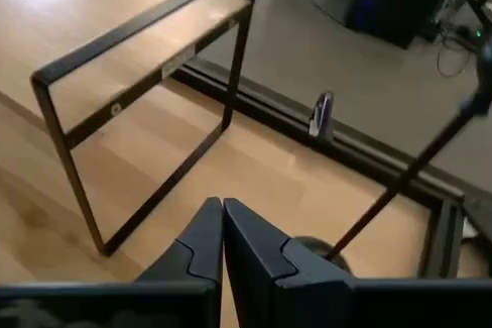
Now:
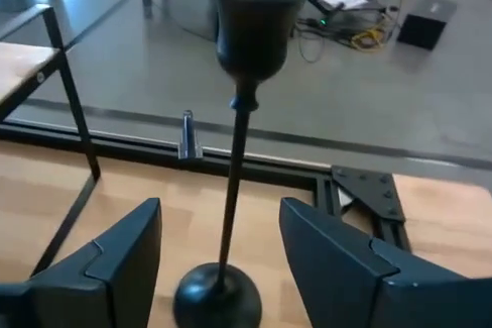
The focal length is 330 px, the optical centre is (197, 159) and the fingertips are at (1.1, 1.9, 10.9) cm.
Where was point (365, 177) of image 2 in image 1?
out of view
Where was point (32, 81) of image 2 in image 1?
[225, 25]
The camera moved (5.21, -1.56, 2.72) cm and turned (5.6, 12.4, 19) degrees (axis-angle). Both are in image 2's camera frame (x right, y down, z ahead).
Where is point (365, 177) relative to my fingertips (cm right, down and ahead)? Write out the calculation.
Match in image 1: out of view, so can't triangulate
Depth by eye ≈ 32.5 cm
Right of the camera ≈ 16.7 cm
Down from the camera ≈ 1.8 cm
Offset = (right, down, depth) - fingertips = (16.7, 1.8, 32.5) - (1.1, 1.9, 10.9) = (15.6, -0.1, 21.6) cm
If I closed now, would that point be between the fingertips? no
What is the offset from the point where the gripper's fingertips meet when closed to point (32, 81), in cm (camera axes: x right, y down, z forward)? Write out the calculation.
Match in image 1: (225, 25)
Lens distortion: small
With the camera's turn undone = (225, 25) rotated by (-5.6, -12.4, -19) degrees = (115, 69)
Parallax in x = 115 - 32 = 83 px
Pixels from centre = 115 - 197 = -82 px
Depth = (focal length * move right - pixels from centre * move ahead) / parallax = (330 * 5.21 - (-82) * 2.72) / 83 = (1719.3 - (-223.04)) / 83 = 1942.34 / 83 = 23.4 cm
Right of the camera = (x - centre x) * depth / focal length = (32 - 197) * 23.4 / 330 = -11.7 cm
Down from the camera = (y - centre y) * depth / focal length = (81 - 159) * 23.4 / 330 = -5.5 cm
Offset = (right, down, depth) - fingertips = (-11.7, -5.5, 23.4) - (1.1, 1.9, 10.9) = (-12.8, -7.4, 12.5) cm
If I closed now, would that point be between the fingertips? no
